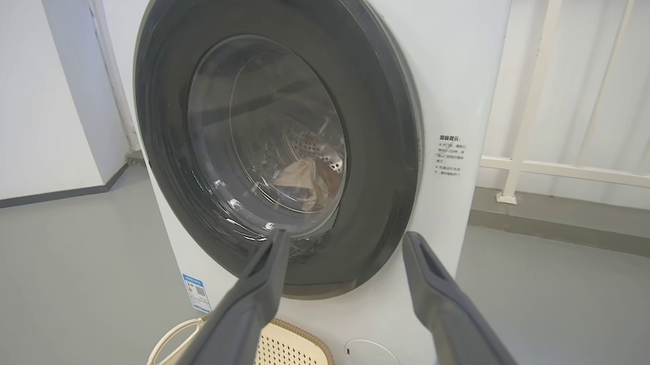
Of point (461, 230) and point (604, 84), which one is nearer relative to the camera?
point (461, 230)

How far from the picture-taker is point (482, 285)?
0.757 m

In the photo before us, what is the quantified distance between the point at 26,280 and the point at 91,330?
0.395 metres

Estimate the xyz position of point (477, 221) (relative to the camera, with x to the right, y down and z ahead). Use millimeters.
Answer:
(550, 140, 1006)

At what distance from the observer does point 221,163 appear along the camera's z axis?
0.524 metres

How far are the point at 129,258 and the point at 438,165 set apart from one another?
1.009 metres

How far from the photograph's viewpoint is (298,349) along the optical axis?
19.61 inches

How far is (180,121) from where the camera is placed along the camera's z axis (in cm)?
48.0

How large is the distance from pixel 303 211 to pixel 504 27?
0.388 m

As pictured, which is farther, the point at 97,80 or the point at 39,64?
the point at 97,80

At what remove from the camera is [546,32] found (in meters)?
0.781

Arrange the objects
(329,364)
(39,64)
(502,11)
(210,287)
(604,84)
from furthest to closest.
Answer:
1. (39,64)
2. (604,84)
3. (210,287)
4. (329,364)
5. (502,11)

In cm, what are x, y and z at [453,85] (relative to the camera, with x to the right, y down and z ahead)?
(13.1, -9.8, 28.7)

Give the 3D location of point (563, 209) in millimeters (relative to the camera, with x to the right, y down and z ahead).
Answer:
(878, 101, 999)

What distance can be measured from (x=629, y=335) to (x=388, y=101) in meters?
0.819

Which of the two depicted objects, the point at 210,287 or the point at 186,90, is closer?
the point at 186,90

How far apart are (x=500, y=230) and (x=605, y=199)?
1.447 feet

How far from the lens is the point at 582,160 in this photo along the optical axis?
928 mm

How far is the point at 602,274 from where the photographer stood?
2.557ft

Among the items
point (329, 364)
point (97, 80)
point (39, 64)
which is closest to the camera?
point (329, 364)

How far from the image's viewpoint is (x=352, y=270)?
366 millimetres

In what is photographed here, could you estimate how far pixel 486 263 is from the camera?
845mm

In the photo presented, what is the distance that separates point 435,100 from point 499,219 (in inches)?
34.31
